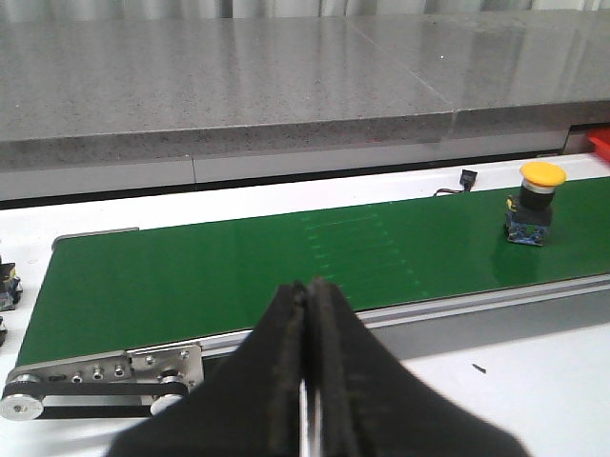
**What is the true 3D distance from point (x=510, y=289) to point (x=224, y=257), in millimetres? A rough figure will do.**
Approx. 254 millimetres

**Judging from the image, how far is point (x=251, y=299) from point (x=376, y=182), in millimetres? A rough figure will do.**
Approx. 351 millimetres

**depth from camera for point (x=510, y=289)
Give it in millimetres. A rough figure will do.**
Approx. 405 millimetres

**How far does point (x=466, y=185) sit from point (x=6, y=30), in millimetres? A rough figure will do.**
Approx. 959 millimetres

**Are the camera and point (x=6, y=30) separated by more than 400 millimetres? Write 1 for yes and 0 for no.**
1

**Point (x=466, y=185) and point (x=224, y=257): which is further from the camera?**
Point (x=466, y=185)

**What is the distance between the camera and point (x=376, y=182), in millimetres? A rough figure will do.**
Approx. 685 millimetres

